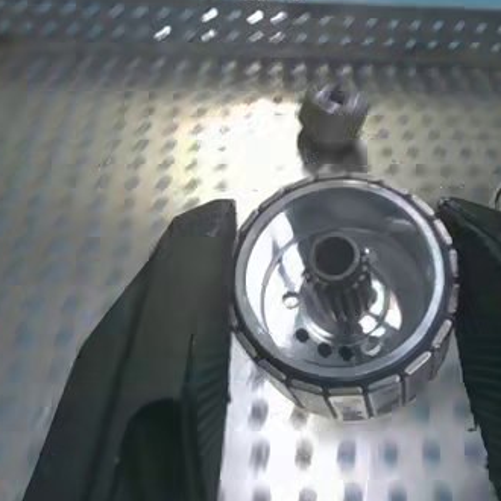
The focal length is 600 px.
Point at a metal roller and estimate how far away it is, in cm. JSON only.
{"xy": [342, 287], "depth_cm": 9.0}
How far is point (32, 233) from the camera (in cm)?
24.8
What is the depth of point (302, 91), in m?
0.34
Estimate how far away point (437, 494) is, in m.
0.18
